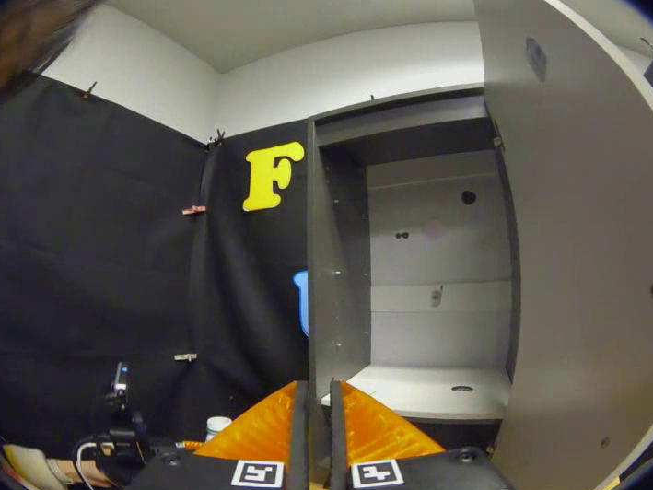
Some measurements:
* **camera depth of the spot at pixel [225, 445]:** 2.9 in
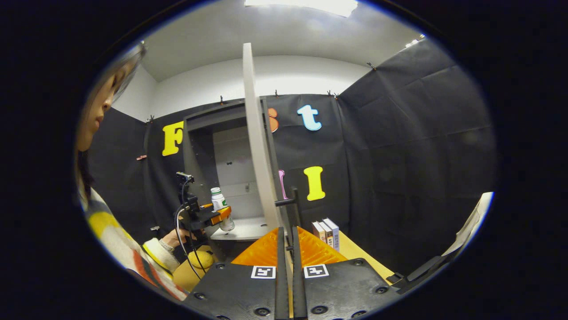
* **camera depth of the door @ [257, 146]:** 5.8 in
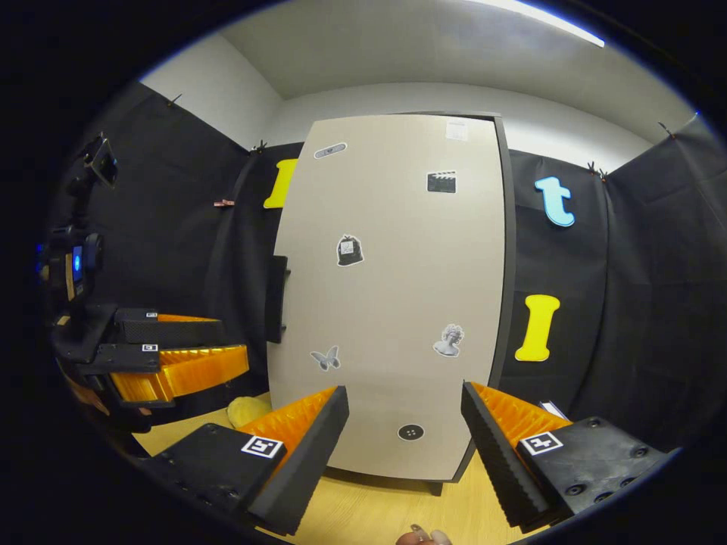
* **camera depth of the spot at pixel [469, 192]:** 11.4 in
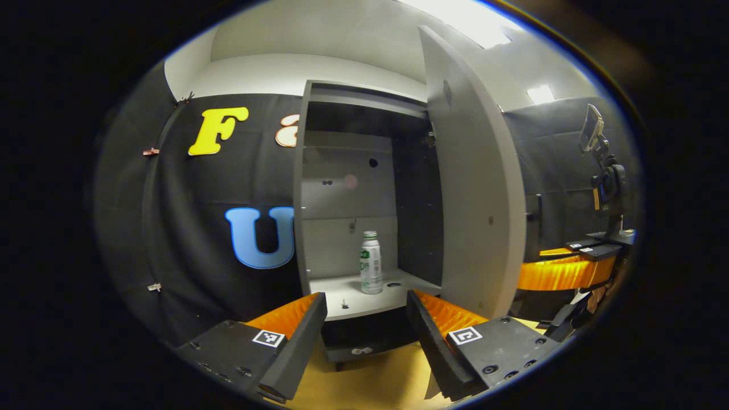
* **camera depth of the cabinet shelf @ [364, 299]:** 17.3 in
